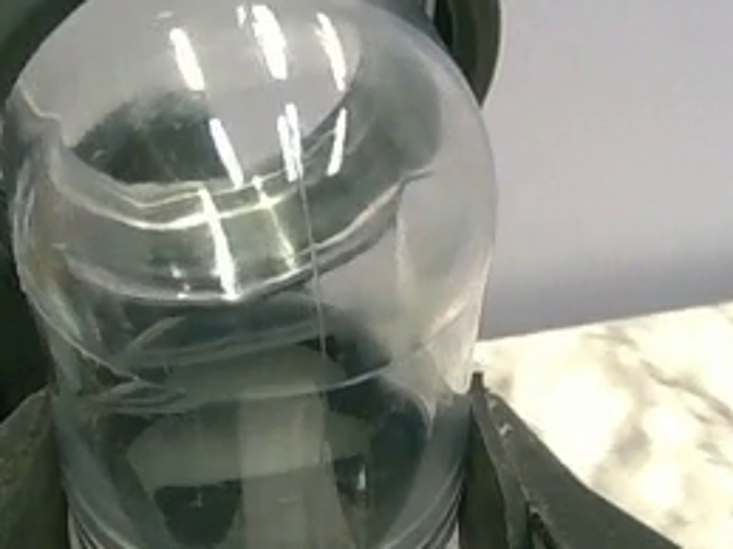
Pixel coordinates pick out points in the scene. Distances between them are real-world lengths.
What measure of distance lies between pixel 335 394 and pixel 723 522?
69.7 cm

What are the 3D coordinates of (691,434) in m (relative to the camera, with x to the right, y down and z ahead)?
(0.233, 0.115, 0.806)

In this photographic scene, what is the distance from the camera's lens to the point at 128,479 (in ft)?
0.37

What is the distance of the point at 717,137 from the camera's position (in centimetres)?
88.3

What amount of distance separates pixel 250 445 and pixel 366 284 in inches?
0.78

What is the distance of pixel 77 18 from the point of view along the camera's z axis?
0.10 meters

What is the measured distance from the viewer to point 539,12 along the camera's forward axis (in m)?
0.76

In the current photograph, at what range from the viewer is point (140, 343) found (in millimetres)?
101

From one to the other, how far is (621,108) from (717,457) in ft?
0.86

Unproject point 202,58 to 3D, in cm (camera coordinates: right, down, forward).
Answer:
(-1.5, -1.9, 9.7)

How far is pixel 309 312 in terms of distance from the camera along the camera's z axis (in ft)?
0.33

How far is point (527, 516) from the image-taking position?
102 mm

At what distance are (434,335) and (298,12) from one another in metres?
0.04

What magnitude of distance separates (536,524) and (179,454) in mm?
35

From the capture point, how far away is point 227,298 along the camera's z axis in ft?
0.32

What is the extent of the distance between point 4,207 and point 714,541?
70.0cm

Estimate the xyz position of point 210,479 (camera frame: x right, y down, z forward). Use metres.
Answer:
(-0.016, 0.020, 0.110)

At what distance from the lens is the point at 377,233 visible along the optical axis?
10.1cm
